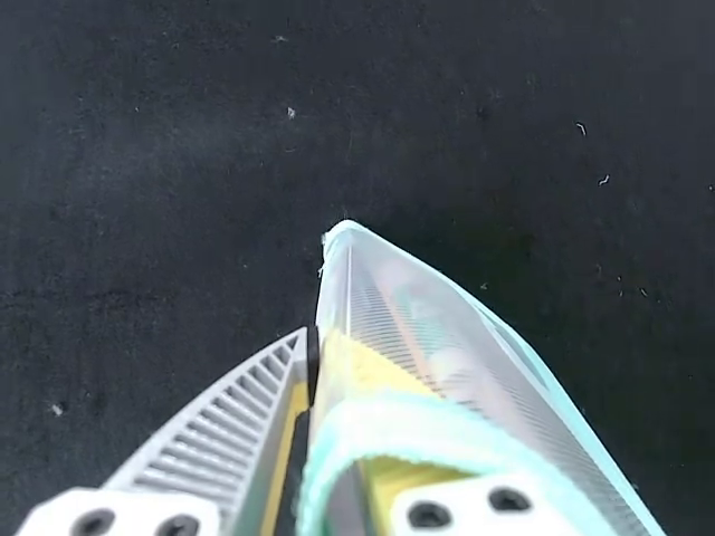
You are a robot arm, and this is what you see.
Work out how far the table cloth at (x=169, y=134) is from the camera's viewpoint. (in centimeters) 18.7cm.
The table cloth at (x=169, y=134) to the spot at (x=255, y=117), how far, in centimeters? 3.2cm.
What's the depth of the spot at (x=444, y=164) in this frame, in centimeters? 19.8cm.
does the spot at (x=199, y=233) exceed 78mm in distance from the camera Yes.
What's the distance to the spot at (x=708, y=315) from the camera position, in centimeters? 21.9cm.
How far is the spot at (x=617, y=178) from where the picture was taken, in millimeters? 206mm.
